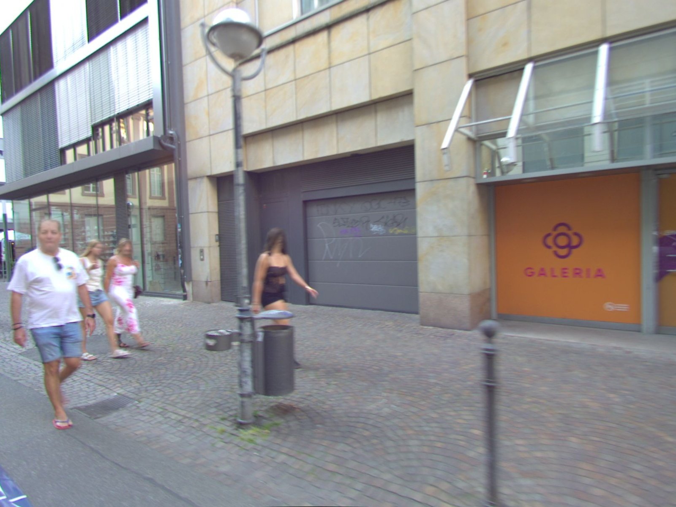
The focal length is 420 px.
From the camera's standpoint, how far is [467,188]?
21.4ft

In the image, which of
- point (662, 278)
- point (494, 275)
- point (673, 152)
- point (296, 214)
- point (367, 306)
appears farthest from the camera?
point (296, 214)

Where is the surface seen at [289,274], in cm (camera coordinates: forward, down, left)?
(536, 26, 63)

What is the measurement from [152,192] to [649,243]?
39.6 feet

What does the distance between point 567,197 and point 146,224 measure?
1105cm

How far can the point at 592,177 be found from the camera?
6.55 meters

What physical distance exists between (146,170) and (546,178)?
35.2 ft

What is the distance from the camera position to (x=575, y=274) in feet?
22.1

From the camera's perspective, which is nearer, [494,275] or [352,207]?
[494,275]

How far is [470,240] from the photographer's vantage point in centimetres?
655

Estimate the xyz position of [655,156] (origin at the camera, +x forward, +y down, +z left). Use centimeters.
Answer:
(551, -119, -399)

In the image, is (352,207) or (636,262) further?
(352,207)

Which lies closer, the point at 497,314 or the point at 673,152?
the point at 673,152

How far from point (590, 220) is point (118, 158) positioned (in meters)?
11.1

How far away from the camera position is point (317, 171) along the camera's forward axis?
9069 mm

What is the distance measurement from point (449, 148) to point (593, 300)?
3.11 m

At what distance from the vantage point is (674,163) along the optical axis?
5.94 metres

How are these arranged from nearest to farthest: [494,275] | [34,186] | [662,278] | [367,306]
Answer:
1. [662,278]
2. [494,275]
3. [367,306]
4. [34,186]

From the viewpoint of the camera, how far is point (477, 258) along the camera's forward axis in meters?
6.73

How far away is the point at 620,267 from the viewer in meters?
6.38

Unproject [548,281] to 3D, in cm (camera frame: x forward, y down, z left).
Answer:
(694, 44, -336)

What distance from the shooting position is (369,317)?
7866mm

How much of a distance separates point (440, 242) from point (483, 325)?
5.04 feet
